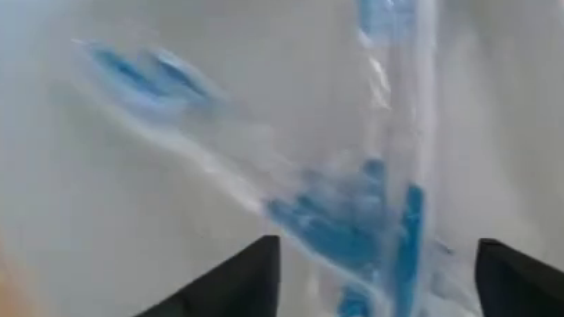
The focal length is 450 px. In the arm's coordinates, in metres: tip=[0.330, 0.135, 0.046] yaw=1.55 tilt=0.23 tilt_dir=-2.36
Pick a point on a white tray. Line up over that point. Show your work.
White tray: at (545, 136)
Going straight down, the gripper lands at: (391, 203)
Gap right in the picture ≈ 0.052 m
Gap up in the picture ≈ 0.024 m
Picture right, in the arm's axes = (cos(yaw), sin(yaw)) = (cos(1.55), sin(1.55)) = (0.021, 1.000)
Picture up, in the arm's axes = (-sin(yaw), cos(yaw)) = (-1.000, 0.021)
Move = gap right · picture right + gap up · picture up = 0.052 · (0.021, 1.000) + 0.024 · (-1.000, 0.021) = (-0.023, 0.053) m
New position = tip + move = (0.330, 0.135) + (-0.023, 0.053) = (0.307, 0.188) m
Distance to move = √((-0.023)² + 0.053²) = 0.058 m
Lined up before the move (within 0.02 m)? 0.058 ≥ 0.02, so no
